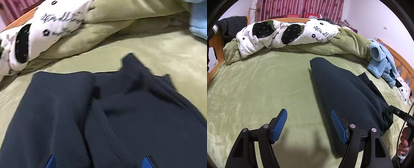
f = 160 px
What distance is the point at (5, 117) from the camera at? 41.8 centimetres
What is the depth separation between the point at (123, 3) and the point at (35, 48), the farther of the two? 8.7 centimetres
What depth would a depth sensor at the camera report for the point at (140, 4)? 43.7 centimetres
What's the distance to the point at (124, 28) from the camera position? 54.0 centimetres
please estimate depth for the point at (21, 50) 55.9 centimetres
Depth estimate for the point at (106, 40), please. 57.4 centimetres
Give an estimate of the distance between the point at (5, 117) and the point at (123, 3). 52.0 centimetres
